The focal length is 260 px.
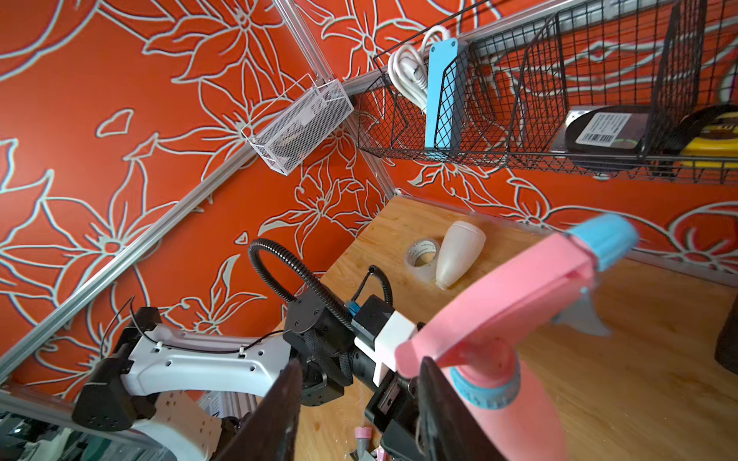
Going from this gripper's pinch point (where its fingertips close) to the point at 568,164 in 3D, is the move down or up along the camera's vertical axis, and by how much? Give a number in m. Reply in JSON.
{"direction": "up", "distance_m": 0.116}

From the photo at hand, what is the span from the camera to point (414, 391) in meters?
0.23

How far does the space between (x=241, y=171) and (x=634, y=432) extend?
2.838ft

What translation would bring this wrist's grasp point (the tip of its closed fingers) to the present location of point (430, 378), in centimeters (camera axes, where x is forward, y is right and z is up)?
(-1.3, 2.1, 0.5)

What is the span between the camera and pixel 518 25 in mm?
327

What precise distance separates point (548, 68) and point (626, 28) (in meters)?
0.08

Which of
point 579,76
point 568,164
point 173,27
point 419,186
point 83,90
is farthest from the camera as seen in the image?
point 419,186

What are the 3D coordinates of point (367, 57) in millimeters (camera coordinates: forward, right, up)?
(604, 16, 364)

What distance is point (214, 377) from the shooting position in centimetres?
31.7

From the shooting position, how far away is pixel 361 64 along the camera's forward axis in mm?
634

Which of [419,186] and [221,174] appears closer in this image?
[221,174]

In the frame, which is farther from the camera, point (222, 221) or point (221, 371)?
point (222, 221)

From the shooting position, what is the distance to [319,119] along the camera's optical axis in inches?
25.52

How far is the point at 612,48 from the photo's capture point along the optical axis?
1.001 feet

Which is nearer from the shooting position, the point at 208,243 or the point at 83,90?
the point at 83,90

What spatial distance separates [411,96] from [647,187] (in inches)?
14.83

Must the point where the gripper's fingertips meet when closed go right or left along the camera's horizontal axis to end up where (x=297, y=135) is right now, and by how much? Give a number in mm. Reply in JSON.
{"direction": "left", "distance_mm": 156}

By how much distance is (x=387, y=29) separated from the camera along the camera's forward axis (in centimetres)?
51.1

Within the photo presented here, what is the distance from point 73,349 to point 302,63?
0.88 m

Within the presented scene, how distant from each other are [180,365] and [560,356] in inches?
21.17

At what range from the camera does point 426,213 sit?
798 mm

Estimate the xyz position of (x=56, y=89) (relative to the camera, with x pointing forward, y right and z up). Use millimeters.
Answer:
(506, -598, 248)

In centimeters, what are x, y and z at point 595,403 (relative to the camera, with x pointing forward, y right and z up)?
(35.1, 31.9, -22.7)

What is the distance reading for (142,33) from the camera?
551 mm

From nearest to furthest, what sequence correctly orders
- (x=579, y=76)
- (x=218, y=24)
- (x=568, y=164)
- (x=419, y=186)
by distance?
1. (x=568, y=164)
2. (x=579, y=76)
3. (x=218, y=24)
4. (x=419, y=186)

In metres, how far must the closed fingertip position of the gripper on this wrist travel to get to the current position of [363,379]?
0.21

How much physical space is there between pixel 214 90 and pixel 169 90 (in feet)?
0.31
